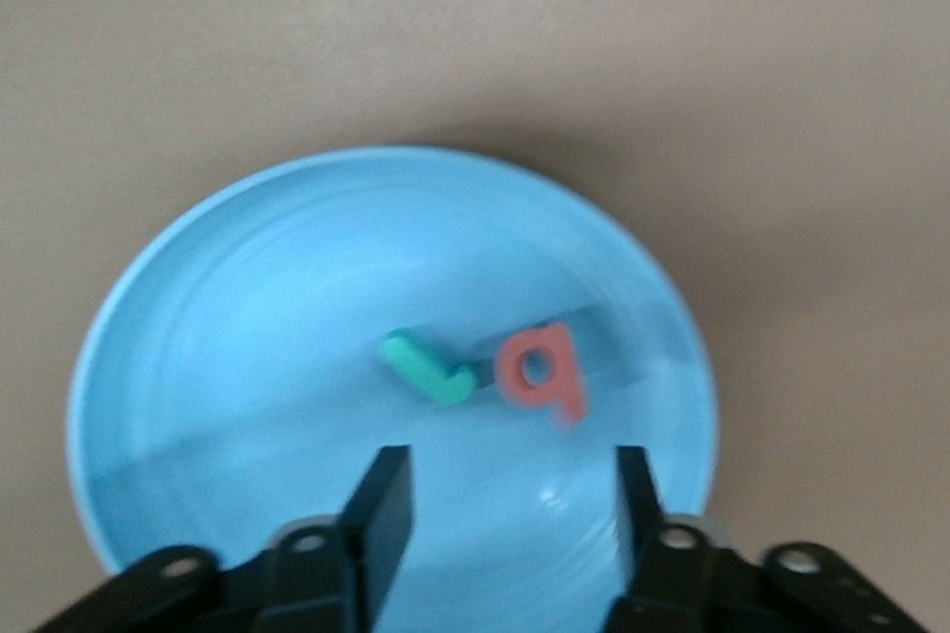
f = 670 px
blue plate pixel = (206, 325)
